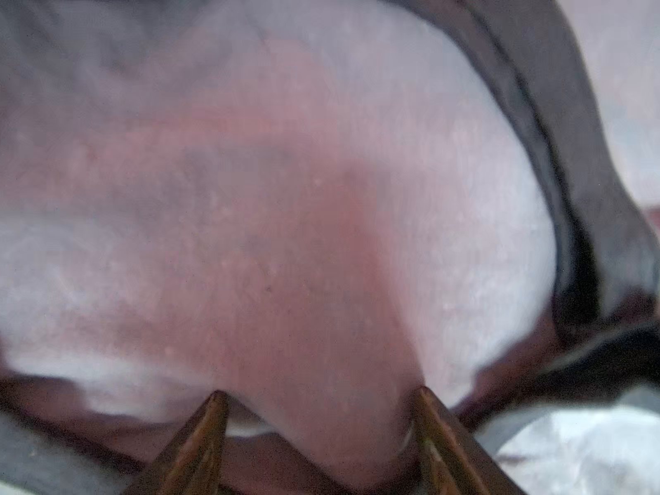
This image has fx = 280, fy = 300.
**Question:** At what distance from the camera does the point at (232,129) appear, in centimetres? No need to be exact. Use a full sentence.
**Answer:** The distance between the lens and the point at (232,129) is 9 centimetres.

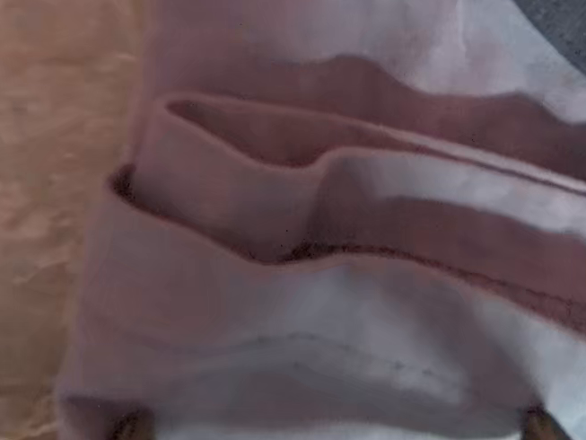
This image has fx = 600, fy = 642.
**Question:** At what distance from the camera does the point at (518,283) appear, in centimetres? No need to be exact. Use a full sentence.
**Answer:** The distance between the lens and the point at (518,283) is 11 centimetres.

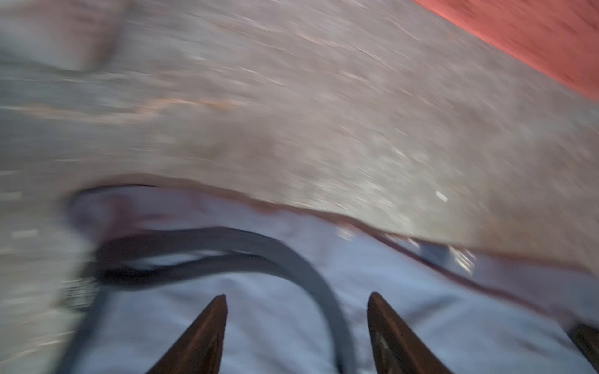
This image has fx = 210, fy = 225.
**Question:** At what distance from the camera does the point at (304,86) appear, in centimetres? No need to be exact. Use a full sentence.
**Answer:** The distance between the lens and the point at (304,86) is 25 centimetres.

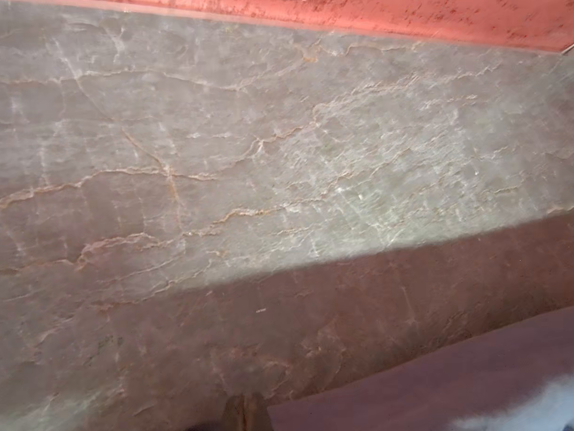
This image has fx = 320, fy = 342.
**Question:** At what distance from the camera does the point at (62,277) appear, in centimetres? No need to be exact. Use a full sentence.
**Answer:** The distance between the lens and the point at (62,277) is 15 centimetres.

